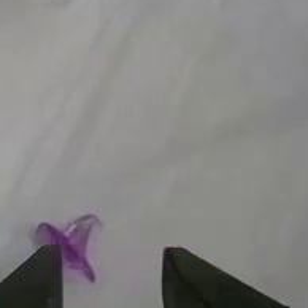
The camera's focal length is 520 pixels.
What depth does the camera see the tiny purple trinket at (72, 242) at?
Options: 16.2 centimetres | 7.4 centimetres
16.2 centimetres
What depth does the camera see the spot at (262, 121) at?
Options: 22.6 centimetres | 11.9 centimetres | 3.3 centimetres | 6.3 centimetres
22.6 centimetres
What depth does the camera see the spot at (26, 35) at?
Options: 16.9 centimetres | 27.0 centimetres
16.9 centimetres
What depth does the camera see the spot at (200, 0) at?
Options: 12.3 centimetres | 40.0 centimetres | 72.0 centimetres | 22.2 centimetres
22.2 centimetres
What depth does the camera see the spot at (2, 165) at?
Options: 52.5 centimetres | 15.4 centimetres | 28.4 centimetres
15.4 centimetres
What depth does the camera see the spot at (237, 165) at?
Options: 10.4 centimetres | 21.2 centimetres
21.2 centimetres
